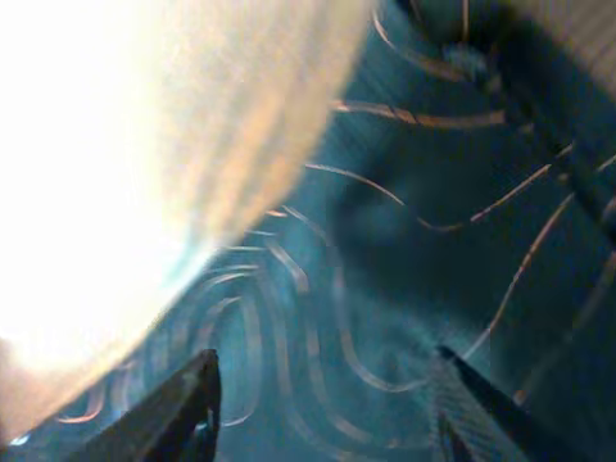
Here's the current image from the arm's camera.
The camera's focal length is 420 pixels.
Along the approach direction, how far must the gripper still advance to reach the patterned cloth seen at 429,257? Report lengths in millimetres.
=> Approximately 38 mm.
Please say whether the patterned cloth seen at 429,257 lies to the right of the robot's hand. (Y/N)
=> Y.
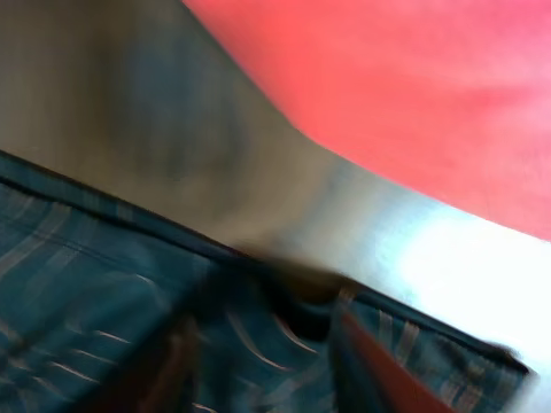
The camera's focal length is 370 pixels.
Along the approach direction, how far must the gripper still advance to reach the jersey hem seen at 127,221? Report lengths in millimetres.
=> Approximately 69 mm.
Please say whether the jersey hem seen at 127,221 lies to the right of the robot's hand. (Y/N)
=> N.
